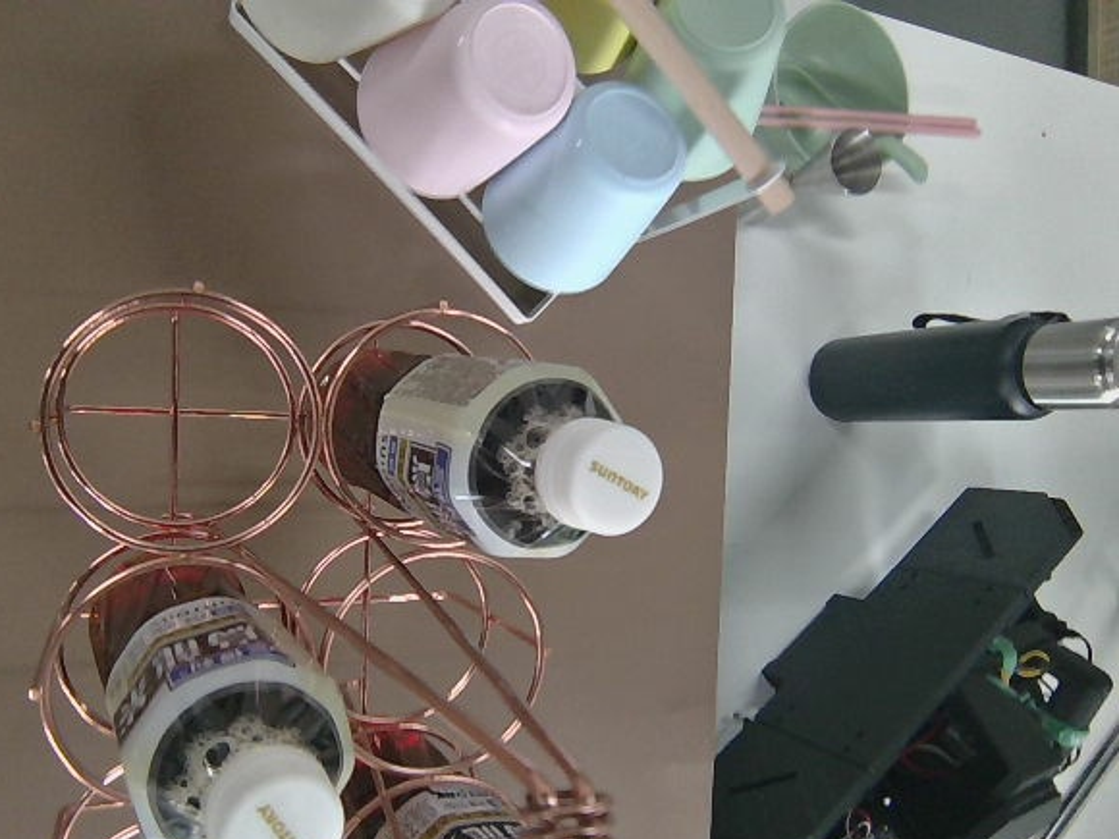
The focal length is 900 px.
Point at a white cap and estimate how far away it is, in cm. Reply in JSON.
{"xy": [599, 467], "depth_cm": 25.4}
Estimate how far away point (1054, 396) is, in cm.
57.0
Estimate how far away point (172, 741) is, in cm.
26.1
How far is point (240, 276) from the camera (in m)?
0.473
